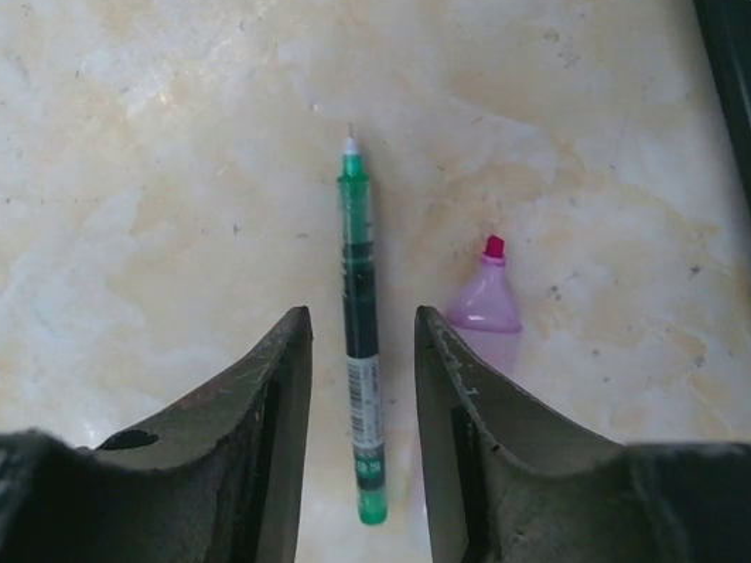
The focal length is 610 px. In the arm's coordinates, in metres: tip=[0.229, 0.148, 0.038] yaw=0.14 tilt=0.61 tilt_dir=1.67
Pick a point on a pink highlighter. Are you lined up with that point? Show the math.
Pink highlighter: pixel (482, 310)
Spot straight below the gripper: (363, 288)
Gap right in the image ~ 0.032 m
Gap up in the image ~ -0.004 m
Image right, in the arm's axes = (cos(yaw), sin(yaw)) = (cos(0.14), sin(0.14)) = (0.990, 0.140)
Image up, in the arm's axes = (-sin(yaw), cos(yaw)) = (-0.140, 0.990)
Move = gap right * image right + gap up * image up = 0.032 * (0.990, 0.140) + (-0.004) * (-0.140, 0.990) = (0.032, 0.001) m
Goal = tip + move = (0.229, 0.148) + (0.032, 0.001) = (0.261, 0.149) m
Distance to move = sqrt(0.032**2 + 0.001**2) = 0.032 m
Lined up (within 0.02 m)? 0.032 >= 0.02, so no
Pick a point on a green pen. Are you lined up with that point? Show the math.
Green pen: pixel (352, 180)
Spot straight below the gripper: (363, 288)
Gap right in the image ~ -0.003 m
Gap up in the image ~ 0.030 m
Image right, in the arm's axes = (cos(yaw), sin(yaw)) = (cos(0.14), sin(0.14)) = (0.990, 0.140)
Image up, in the arm's axes = (-sin(yaw), cos(yaw)) = (-0.140, 0.990)
Move = gap right * image right + gap up * image up = -0.003 * (0.990, 0.140) + 0.030 * (-0.140, 0.990) = (-0.007, 0.029) m
Goal = tip + move = (0.229, 0.148) + (-0.007, 0.029) = (0.222, 0.177) m
Distance to move = sqrt((-0.007)**2 + 0.029**2) = 0.030 m
Lined up (within 0.02 m)? 0.030 >= 0.02, so no
